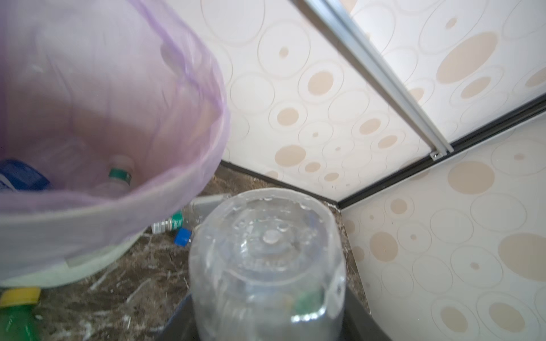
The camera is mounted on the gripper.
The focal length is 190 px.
The estimated depth of point <383, 202> from the camera is 791 millimeters.
Between point <403, 268> and point <442, 212>, the distance is 225 millimeters.
The distance from the camera to point <403, 268> is 678 millimeters.
